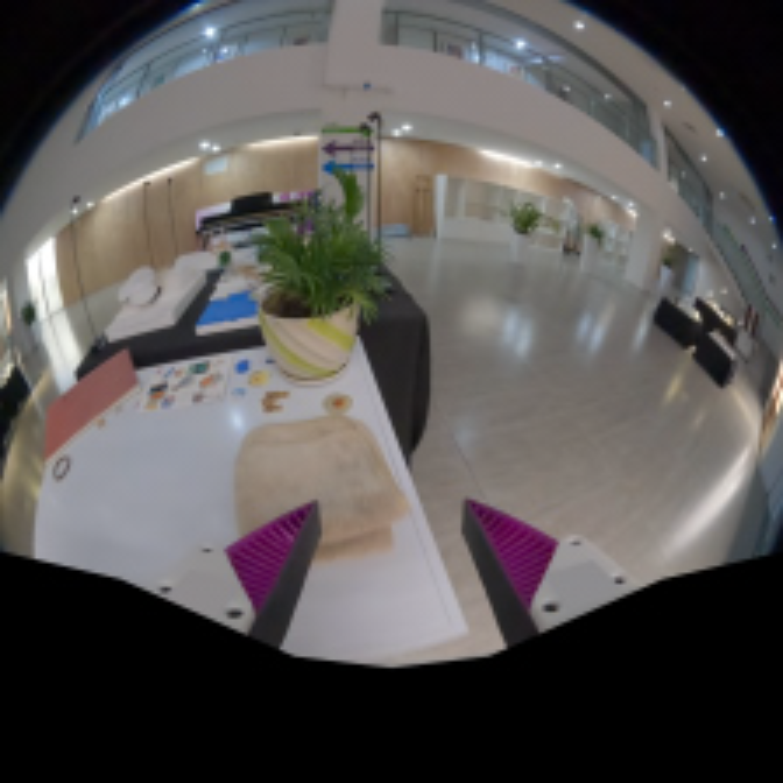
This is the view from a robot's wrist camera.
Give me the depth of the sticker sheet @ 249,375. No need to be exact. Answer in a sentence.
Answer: The sticker sheet @ 249,375 has a depth from the camera of 57 cm.
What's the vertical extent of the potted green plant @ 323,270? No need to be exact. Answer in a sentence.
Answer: As it sits, the potted green plant @ 323,270 is 31 cm tall.
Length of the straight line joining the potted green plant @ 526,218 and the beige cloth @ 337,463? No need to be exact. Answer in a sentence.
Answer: The distance separating the potted green plant @ 526,218 and the beige cloth @ 337,463 is roughly 514 cm.
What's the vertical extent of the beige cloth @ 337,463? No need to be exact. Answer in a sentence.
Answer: The beige cloth @ 337,463 rises 6 cm from the table.
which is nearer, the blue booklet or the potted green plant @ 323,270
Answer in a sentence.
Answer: For the blue booklet versus the potted green plant @ 323,270, closer to the camera is the potted green plant.
